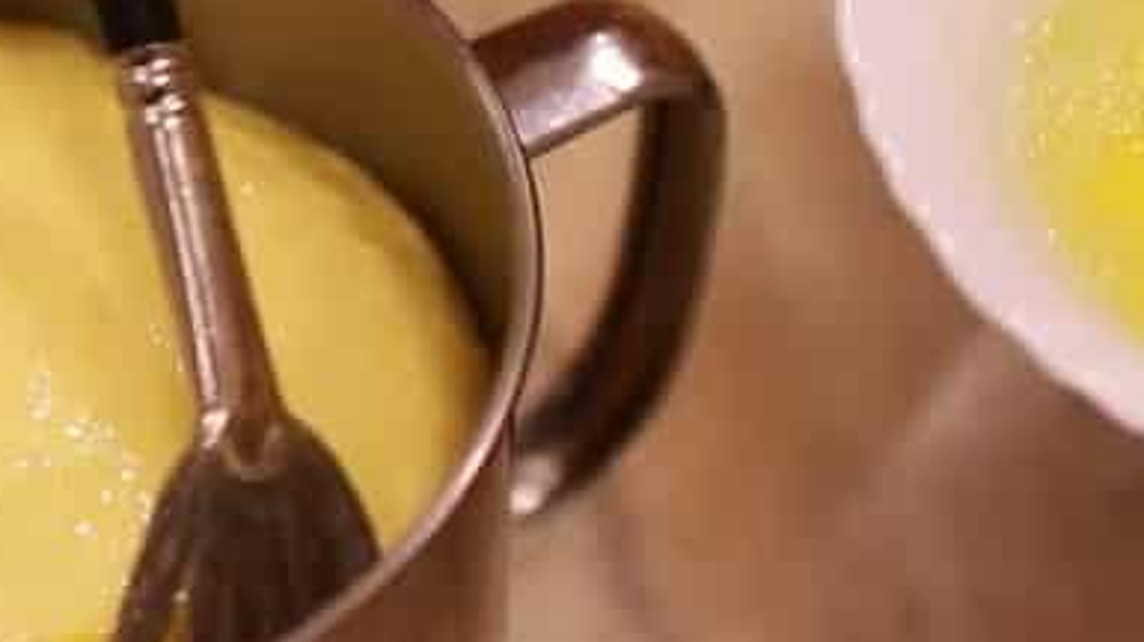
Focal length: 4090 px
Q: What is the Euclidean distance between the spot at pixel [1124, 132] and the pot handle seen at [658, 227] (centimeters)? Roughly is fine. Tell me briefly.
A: Around 5 cm, point to point.
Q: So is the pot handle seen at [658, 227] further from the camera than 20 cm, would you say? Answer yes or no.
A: Yes
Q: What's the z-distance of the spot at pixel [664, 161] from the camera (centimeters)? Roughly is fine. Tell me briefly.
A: About 36 cm from the camera.
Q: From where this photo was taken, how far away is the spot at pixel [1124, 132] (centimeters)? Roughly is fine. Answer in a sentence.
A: The spot at pixel [1124, 132] sits about 34 cm away.
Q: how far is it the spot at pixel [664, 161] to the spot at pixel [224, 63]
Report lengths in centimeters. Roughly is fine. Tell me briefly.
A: 4 cm
